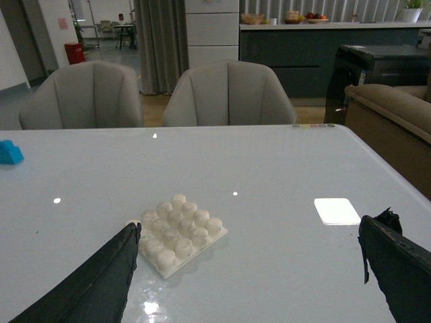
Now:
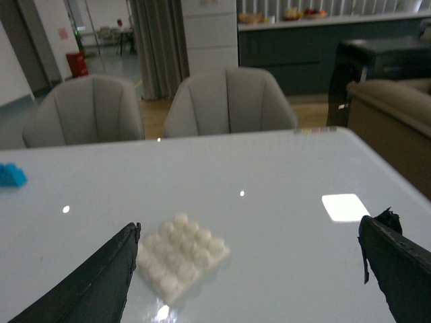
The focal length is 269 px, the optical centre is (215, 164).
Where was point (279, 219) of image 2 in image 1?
[276, 204]
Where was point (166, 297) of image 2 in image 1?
[163, 271]
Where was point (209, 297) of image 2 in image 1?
[206, 272]
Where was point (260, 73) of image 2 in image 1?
[261, 68]
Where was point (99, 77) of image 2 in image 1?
[100, 63]
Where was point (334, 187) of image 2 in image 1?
[331, 177]
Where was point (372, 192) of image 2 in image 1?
[369, 184]
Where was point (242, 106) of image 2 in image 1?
[242, 99]
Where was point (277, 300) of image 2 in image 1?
[273, 278]
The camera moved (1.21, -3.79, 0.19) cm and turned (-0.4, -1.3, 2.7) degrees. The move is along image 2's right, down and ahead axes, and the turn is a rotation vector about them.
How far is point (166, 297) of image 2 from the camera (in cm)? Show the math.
Match in image 1: (163, 271)
Lens distortion: small
Corrected for the turn = (163, 271) rotated by (0.4, 1.3, -2.7) degrees = (174, 271)
Shift in y = 271 - 297 = -26 px
Pixels from centre = 271 - 164 = 107 px
Depth = (focal length * move down - pixels from centre * move ahead) / shift = (269 * (-3.79) - 107 * 0.19) / (-26) = (-1019.51 - 20.33) / (-26) = -1039.84 / (-26) = 40.0 cm
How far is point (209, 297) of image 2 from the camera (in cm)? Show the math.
Match in image 1: (206, 272)
Lens distortion: small
Corrected for the turn = (206, 272) rotated by (0.4, 1.3, -2.7) degrees = (217, 270)
Shift in y = 270 - 297 = -27 px
Pixels from centre = 270 - 164 = 106 px
Depth = (focal length * move down - pixels from centre * move ahead) / shift = (269 * (-3.79) - 106 * 0.19) / (-27) = (-1019.51 - 20.14) / (-27) = -1039.65 / (-27) = 38.5 cm
